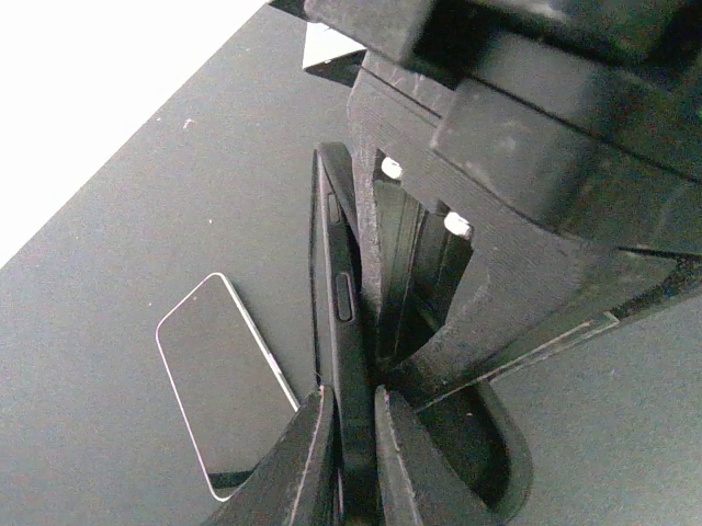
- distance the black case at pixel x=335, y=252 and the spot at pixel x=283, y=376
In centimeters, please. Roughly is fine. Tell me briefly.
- roughly 17 centimetres
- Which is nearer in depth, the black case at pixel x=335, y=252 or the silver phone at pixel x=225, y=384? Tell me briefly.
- The black case, I think.
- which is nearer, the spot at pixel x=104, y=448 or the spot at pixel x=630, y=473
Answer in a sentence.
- The spot at pixel x=630, y=473 is closer to the camera.
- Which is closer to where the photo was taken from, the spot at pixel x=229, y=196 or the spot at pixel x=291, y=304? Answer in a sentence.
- It's the spot at pixel x=291, y=304.
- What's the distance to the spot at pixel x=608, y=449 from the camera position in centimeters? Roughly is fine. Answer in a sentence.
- Its depth is about 18 centimetres.
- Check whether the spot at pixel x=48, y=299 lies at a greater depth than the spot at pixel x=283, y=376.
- yes
